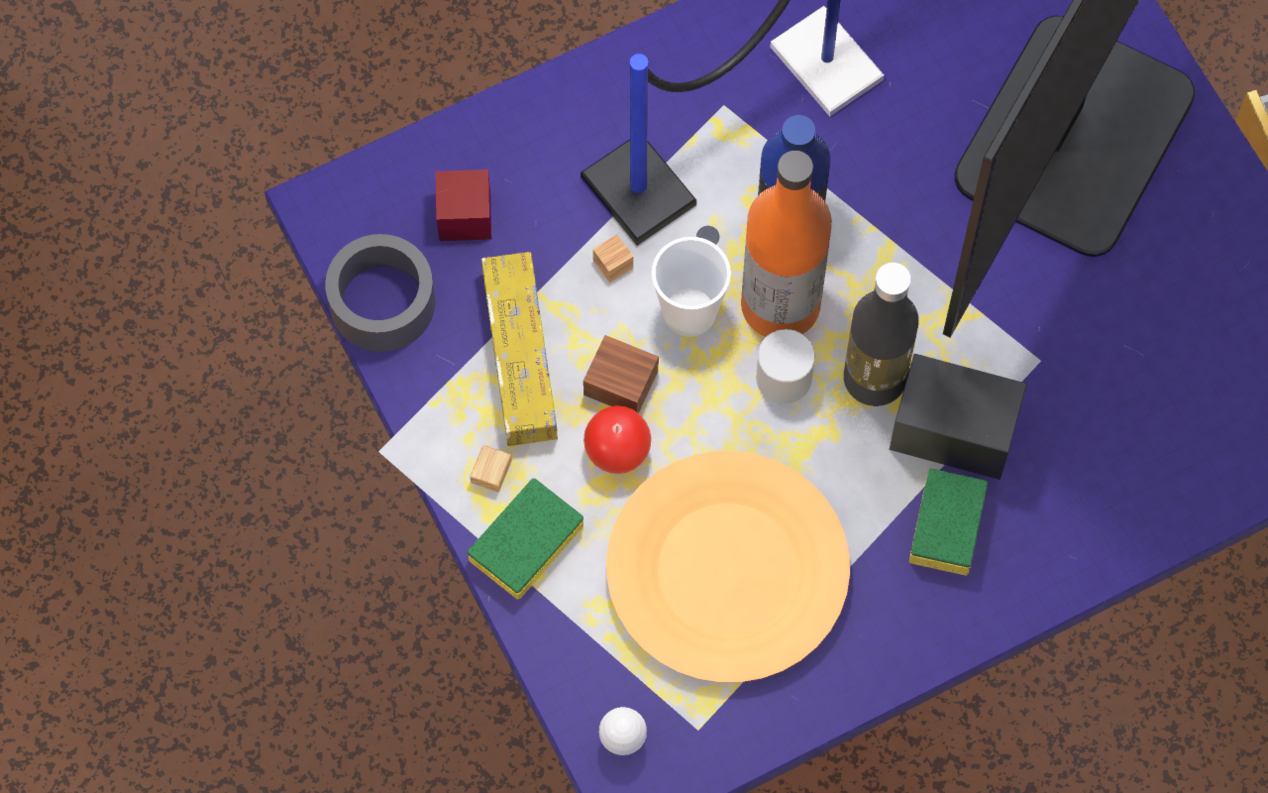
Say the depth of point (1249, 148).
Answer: 3.13 meters
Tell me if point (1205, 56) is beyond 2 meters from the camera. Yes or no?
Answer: yes
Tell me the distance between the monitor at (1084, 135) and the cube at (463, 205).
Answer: 0.61 meters
